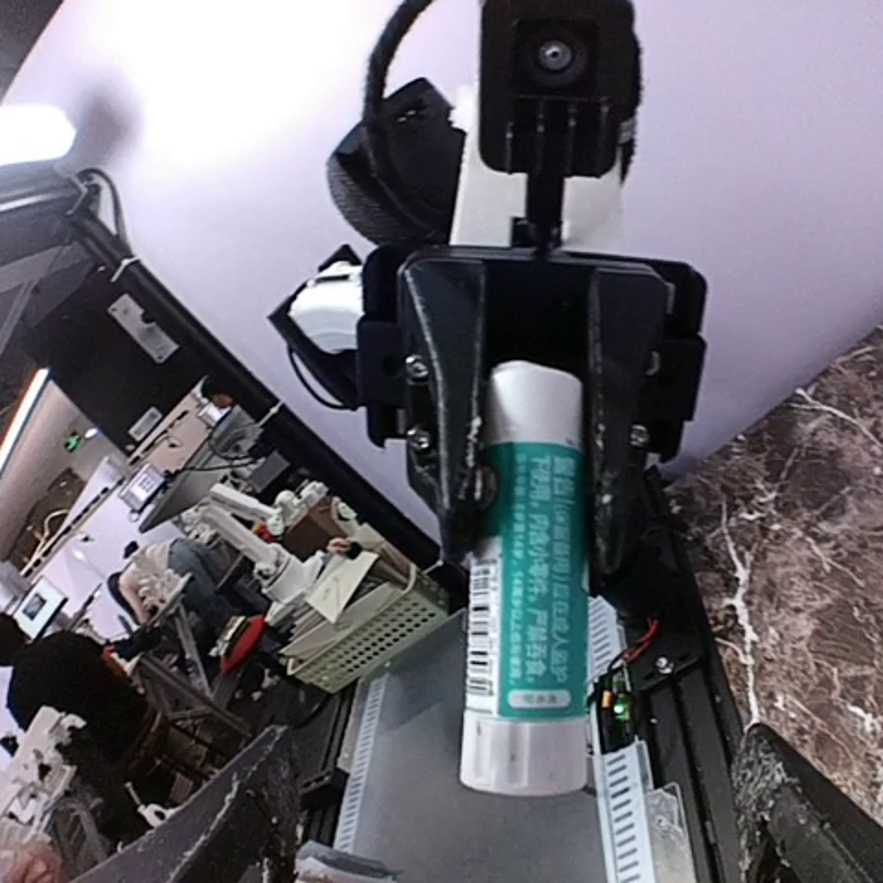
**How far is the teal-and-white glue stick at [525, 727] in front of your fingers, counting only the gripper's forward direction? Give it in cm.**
About 0.9 cm along the axis.

